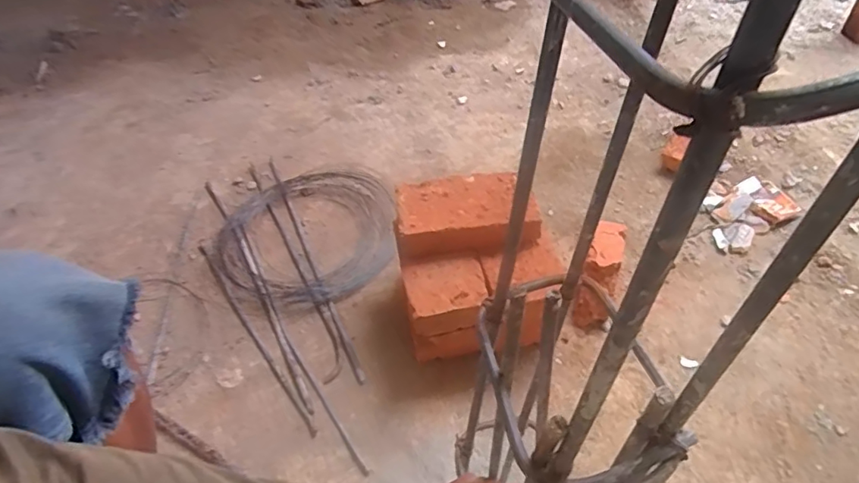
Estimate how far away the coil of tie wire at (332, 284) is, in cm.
94.0
